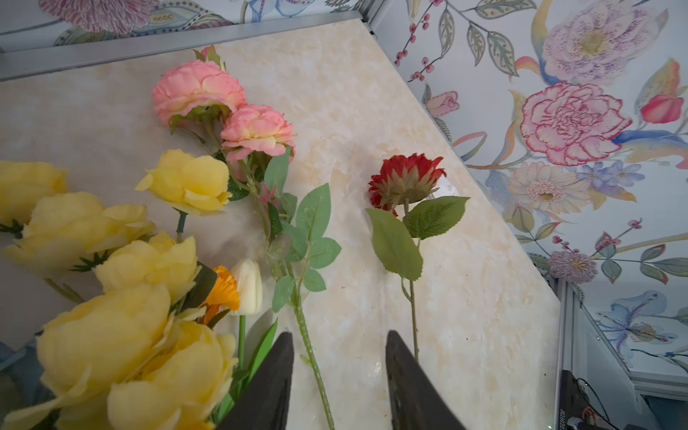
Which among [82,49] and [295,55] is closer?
[82,49]

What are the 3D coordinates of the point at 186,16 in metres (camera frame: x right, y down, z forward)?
(-0.179, -0.210, 0.280)

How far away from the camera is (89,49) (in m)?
0.23

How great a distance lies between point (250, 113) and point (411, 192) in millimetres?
199

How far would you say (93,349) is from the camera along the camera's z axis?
9.4 cm

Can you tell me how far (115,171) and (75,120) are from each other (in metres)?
0.05

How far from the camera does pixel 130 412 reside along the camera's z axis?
0.09 m

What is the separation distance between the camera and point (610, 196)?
451 mm

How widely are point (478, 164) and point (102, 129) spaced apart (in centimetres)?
64.0

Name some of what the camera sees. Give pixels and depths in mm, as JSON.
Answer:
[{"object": "loose rose spray", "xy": [257, 130], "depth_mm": 215}, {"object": "single-bloom stem", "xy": [406, 178], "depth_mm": 292}]

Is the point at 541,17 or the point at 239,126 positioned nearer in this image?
the point at 239,126

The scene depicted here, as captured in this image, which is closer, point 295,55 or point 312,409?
point 312,409

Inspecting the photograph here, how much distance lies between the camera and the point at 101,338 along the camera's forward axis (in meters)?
0.10

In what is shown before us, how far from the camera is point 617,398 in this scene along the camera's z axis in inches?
19.80

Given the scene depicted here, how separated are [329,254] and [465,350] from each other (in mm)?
252

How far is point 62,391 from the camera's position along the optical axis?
0.09 m

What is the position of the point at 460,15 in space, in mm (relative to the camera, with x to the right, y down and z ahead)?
(226, -343, 455)

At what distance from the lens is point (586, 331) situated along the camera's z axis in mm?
539
